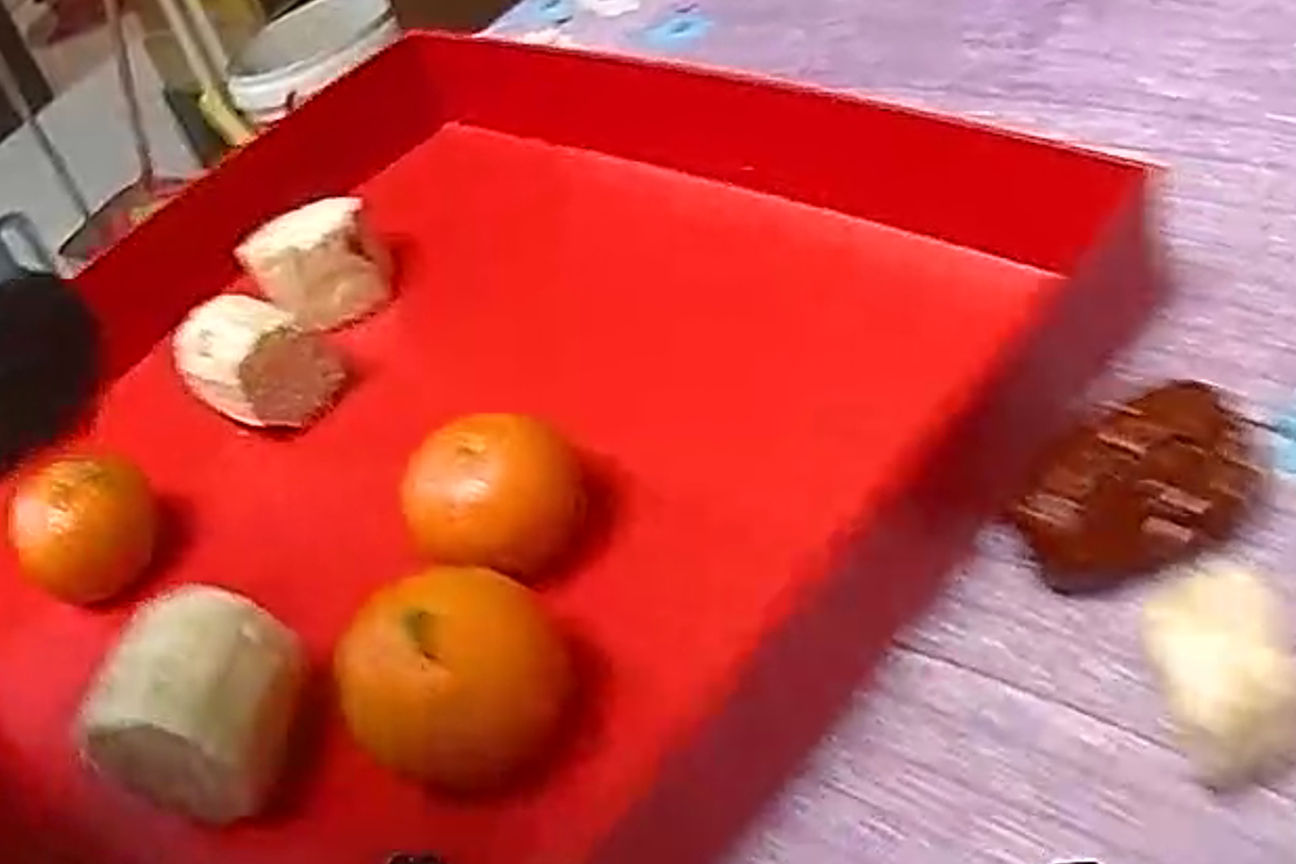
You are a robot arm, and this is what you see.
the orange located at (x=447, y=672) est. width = 36 millimetres.
